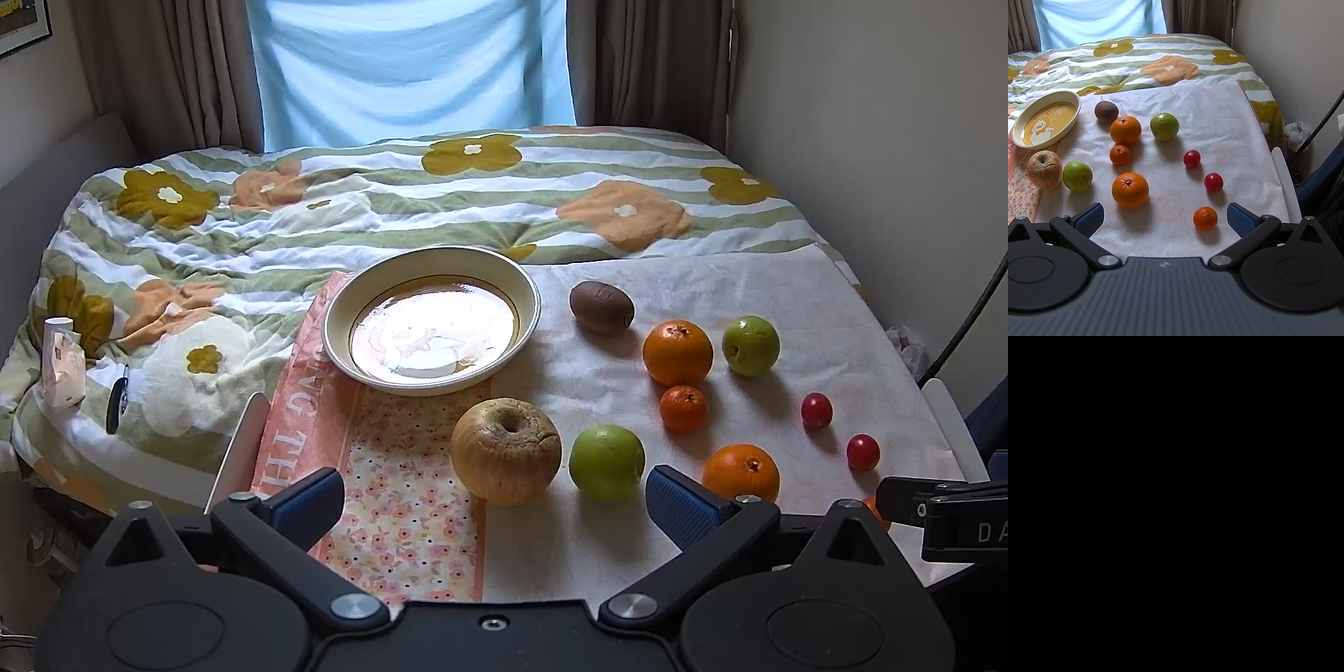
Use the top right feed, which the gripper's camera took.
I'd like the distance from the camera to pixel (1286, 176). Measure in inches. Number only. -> 12.1
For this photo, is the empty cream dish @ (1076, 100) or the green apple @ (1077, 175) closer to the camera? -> green apple
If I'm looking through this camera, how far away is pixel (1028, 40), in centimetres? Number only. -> 99.2
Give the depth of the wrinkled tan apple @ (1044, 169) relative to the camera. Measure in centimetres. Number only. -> 26.8
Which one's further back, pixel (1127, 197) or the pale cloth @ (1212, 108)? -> pale cloth @ (1212, 108)
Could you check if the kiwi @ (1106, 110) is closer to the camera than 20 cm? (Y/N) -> N
